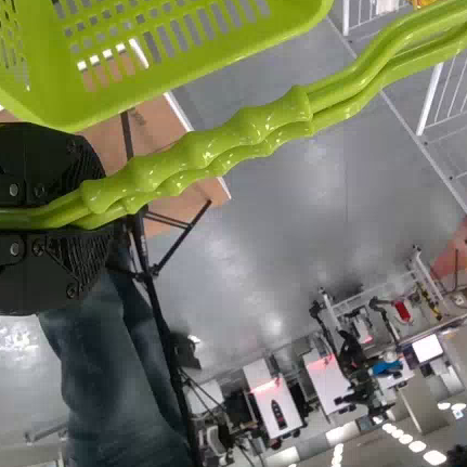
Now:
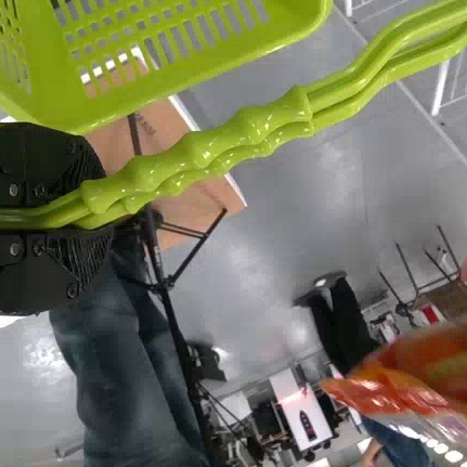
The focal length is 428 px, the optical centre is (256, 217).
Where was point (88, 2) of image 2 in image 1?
moved
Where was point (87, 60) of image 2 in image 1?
moved
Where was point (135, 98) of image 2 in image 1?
moved
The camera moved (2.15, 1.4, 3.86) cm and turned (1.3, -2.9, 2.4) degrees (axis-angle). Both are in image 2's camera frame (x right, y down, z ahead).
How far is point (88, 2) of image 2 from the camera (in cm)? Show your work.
Match in image 1: it moved, so can't triangulate
Depth by eye ~ 36.4 cm
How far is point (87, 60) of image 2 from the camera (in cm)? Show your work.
Match in image 1: it moved, so can't triangulate
Depth by eye ~ 37.4 cm
